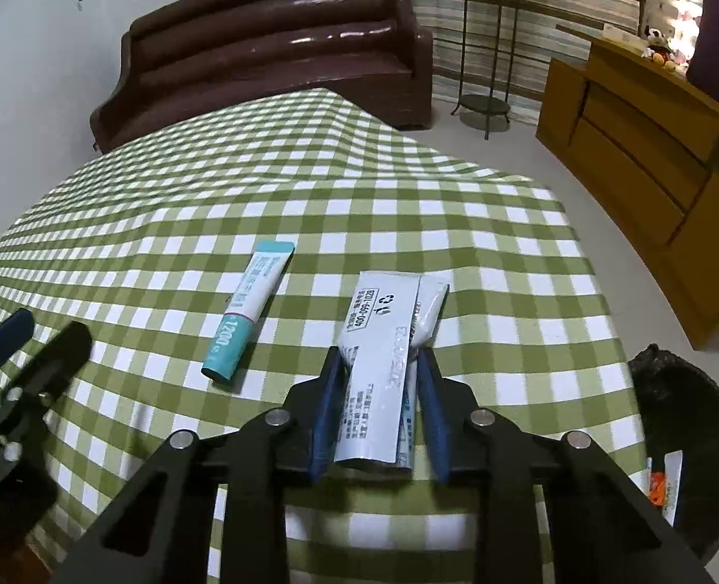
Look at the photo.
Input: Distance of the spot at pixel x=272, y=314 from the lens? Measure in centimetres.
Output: 16.2 centimetres
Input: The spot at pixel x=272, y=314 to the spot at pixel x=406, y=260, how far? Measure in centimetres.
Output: 7.7 centimetres
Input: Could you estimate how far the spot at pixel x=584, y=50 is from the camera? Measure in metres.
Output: 0.992 metres
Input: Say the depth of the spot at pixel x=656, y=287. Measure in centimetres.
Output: 78.0 centimetres
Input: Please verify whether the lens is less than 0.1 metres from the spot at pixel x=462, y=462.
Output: yes
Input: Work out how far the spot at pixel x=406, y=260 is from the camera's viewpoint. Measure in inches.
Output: 6.8 inches
